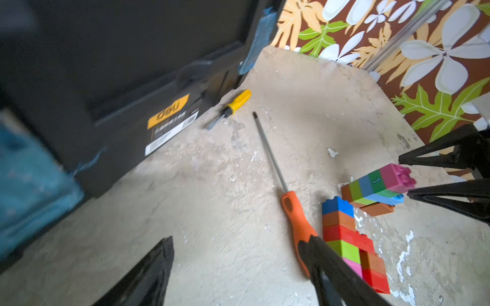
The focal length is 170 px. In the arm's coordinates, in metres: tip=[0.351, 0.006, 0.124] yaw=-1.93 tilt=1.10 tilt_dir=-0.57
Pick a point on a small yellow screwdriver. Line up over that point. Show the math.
Small yellow screwdriver: pixel (233, 106)
Where the gripper would land: (203, 259)
Offset right in the image ~ 0.021 m
Offset up in the image ~ 0.204 m
Image right, in the arm's axes = (cos(yaw), sin(yaw)) = (cos(-1.93), sin(-1.93)) = (-0.352, -0.936)
Image up, in the arm's axes = (-sin(yaw), cos(yaw)) = (0.936, -0.352)
Move = offset right * image right + offset up * image up = 0.021 * (-0.352, -0.936) + 0.204 * (0.936, -0.352) = (0.184, -0.091) m
New position = tip + move = (0.351, 0.006) + (0.184, -0.091) = (0.535, -0.085) m
Length of the move = sqrt(0.184**2 + (-0.091)**2) = 0.205 m
Lined up before moving (within 0.02 m)? 0.205 >= 0.02, so no
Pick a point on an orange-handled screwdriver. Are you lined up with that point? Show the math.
Orange-handled screwdriver: pixel (303, 231)
Where the gripper would land: (203, 259)
Offset right in the image ~ 0.120 m
Offset up in the image ~ 0.030 m
Image right, in the arm's axes = (cos(yaw), sin(yaw)) = (cos(-1.93), sin(-1.93)) = (-0.352, -0.936)
Image up, in the arm's axes = (-sin(yaw), cos(yaw)) = (0.936, -0.352)
Move = offset right * image right + offset up * image up = 0.120 * (-0.352, -0.936) + 0.030 * (0.936, -0.352) = (-0.014, -0.123) m
New position = tip + move = (0.351, 0.006) + (-0.014, -0.123) = (0.337, -0.117) m
Length of the move = sqrt((-0.014)**2 + (-0.123)**2) = 0.124 m
Lined up (within 0.02 m)? 0.124 >= 0.02, so no
